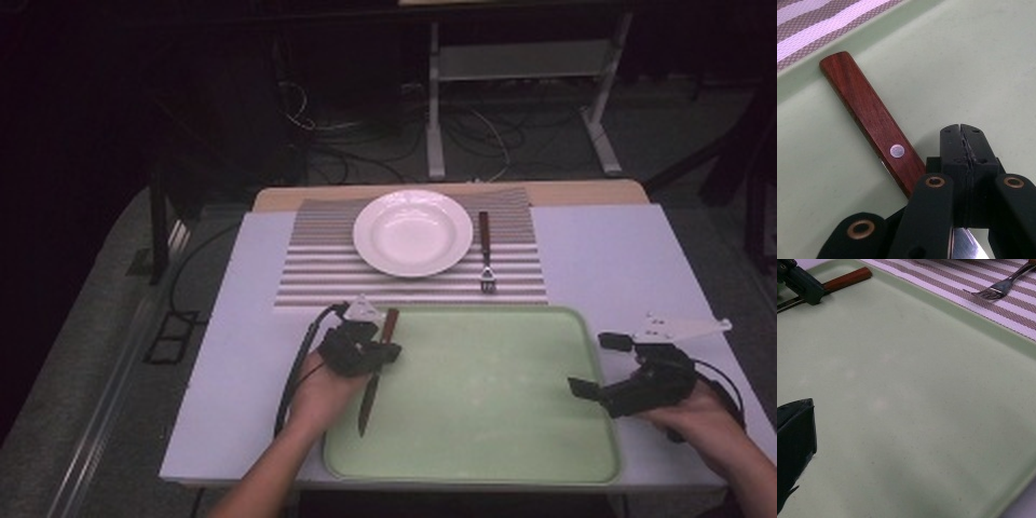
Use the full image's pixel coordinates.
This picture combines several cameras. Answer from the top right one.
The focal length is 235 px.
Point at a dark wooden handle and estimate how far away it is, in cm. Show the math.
Location: (867, 117)
Endpoints: (862, 131), (889, 113)
Span in the image = √((889 - 862)² + (131 - 113)²) = 32 px
Actual span ≈ 1.5 cm
Distance = focal length × actual span / span in the image = 235 × 1.5 / 32 = 11.0 cm
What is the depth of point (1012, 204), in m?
0.06
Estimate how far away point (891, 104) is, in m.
0.12
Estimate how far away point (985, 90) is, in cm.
13.5
